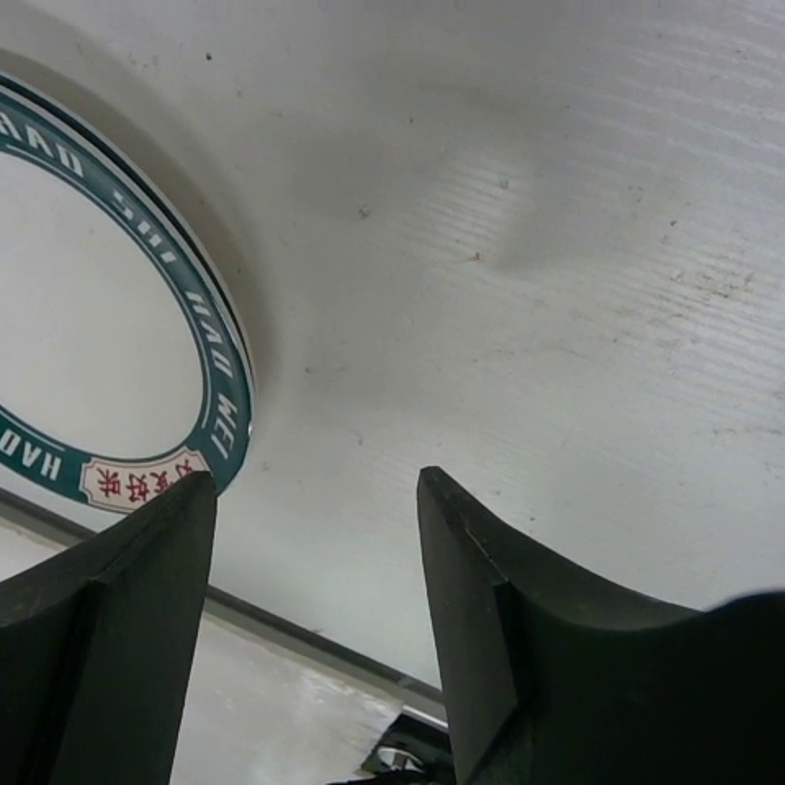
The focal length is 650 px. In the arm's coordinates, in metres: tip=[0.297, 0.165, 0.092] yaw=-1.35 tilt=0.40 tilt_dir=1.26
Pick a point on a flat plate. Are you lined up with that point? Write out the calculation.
Flat plate: at (26, 313)
Where the gripper would land: (395, 334)
Gap right in the picture: about -0.141 m
Gap up in the picture: about -0.016 m (as if seen from straight overhead; perspective puts the point's pixel above the landing spot)
Picture right, in the arm's axes = (cos(yaw), sin(yaw)) = (cos(-1.35), sin(-1.35)) = (0.219, -0.976)
Picture up, in the arm's axes = (-sin(yaw), cos(yaw)) = (0.976, 0.219)
Move = gap right * picture right + gap up * picture up = -0.141 * (0.219, -0.976) + (-0.016) * (0.976, 0.219) = (-0.046, 0.134) m
Goal = tip + move = (0.297, 0.165) + (-0.046, 0.134) = (0.251, 0.299) m
Length of the move = sqrt((-0.046)^2 + 0.134^2) = 0.142 m
Lined up (within 0.02 m)? 0.142 >= 0.02, so no
